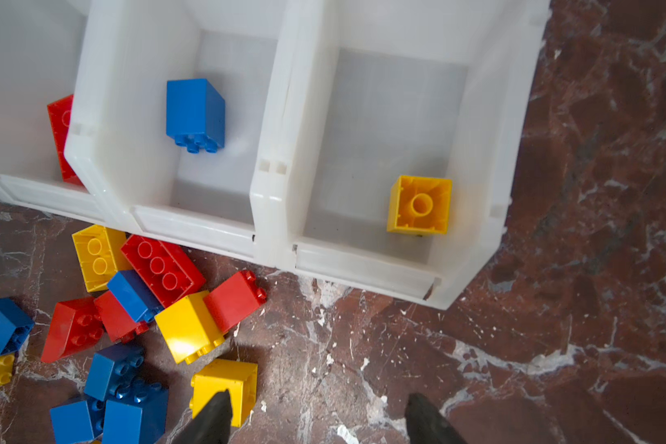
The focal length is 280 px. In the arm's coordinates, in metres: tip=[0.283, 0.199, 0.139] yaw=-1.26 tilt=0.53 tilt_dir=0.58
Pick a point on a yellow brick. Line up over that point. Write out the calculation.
Yellow brick: at (419, 205)
Where the gripper would land: (337, 319)
Error right in the image ≈ 0.057 m
Error up in the image ≈ 0.078 m
Image right, in the arm's axes = (cos(yaw), sin(yaw)) = (cos(-1.26), sin(-1.26)) = (0.306, -0.952)
Image up, in the arm's axes = (-sin(yaw), cos(yaw)) = (0.952, 0.306)
Move = error right × image right + error up × image up = 0.057 × (0.306, -0.952) + 0.078 × (0.952, 0.306) = (0.092, -0.030) m
New position = tip + move = (0.283, 0.199) + (0.092, -0.030) = (0.375, 0.169) m
Length of the move = √(0.092² + (-0.030)²) = 0.097 m
Lined up already (within 0.02 m)? 0.097 ≥ 0.02, so no
